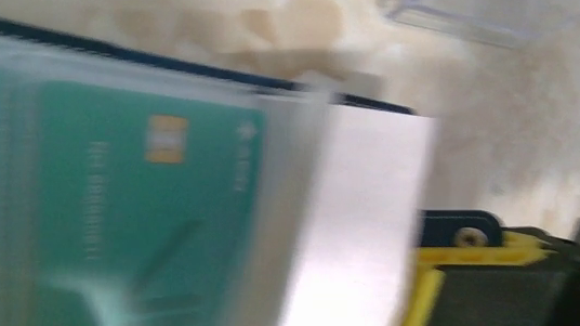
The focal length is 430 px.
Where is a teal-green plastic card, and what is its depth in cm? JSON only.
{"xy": [146, 177], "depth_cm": 10.5}
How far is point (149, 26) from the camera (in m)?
0.106
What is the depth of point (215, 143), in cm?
11.3
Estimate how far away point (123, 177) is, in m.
0.102
